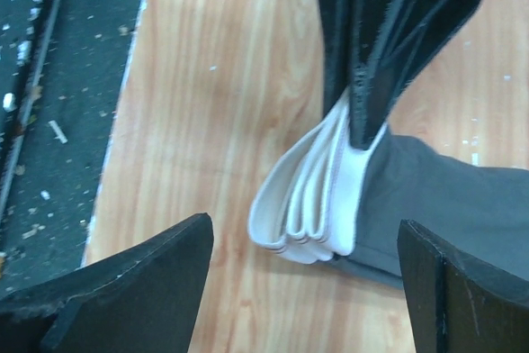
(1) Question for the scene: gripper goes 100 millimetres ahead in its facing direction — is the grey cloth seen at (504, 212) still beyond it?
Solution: No.
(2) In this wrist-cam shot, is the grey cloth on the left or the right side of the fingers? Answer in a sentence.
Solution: I'm going with right.
